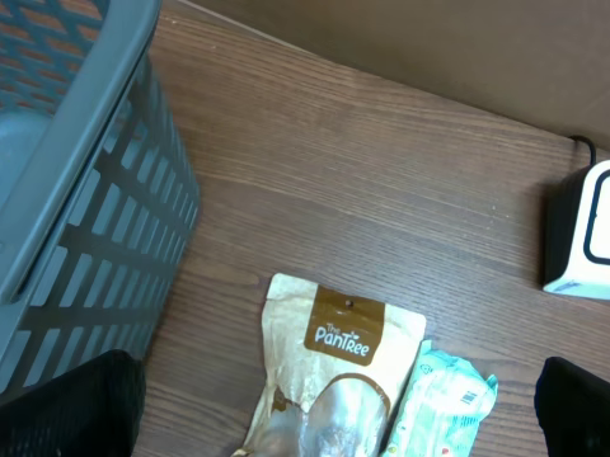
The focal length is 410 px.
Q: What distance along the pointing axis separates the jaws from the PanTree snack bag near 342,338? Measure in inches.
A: 8.6
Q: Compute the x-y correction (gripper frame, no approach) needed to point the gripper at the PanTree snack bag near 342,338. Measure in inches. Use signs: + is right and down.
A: [0.2, 7.0]
